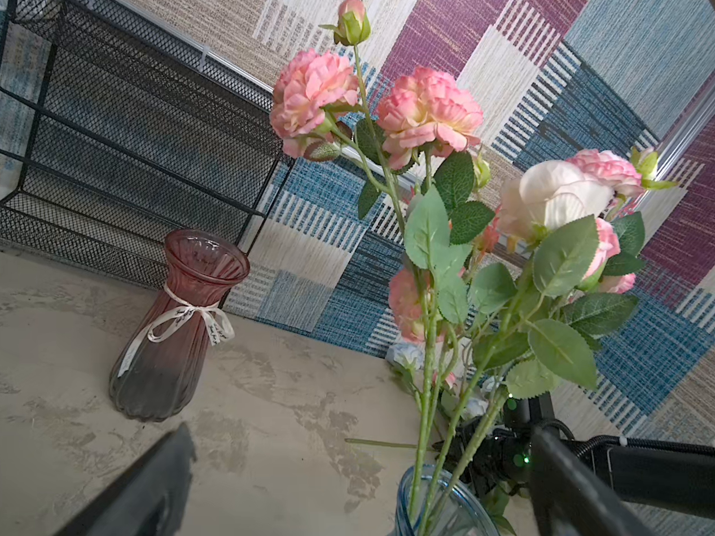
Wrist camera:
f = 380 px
The distance from the camera to the spot at [552, 87] comes out to 70.7 centimetres.
The additional distance from the camera to the spot at [285, 286], beyond the spot at [494, 34], is 15.7 centimetres.
The camera sees the spot at [701, 47] at a depth of 74.8 centimetres.
Of the spot at [569, 309] and the spot at [78, 139], the camera is farther from the spot at [78, 139].
The depth of the spot at [7, 295] is 52.2 centimetres.
The segment joining the spot at [569, 309] and the spot at [7, 295] has a length of 68.5 centimetres.
The distance of the spot at [701, 47] from the spot at [494, 34] is about 49.2 centimetres.
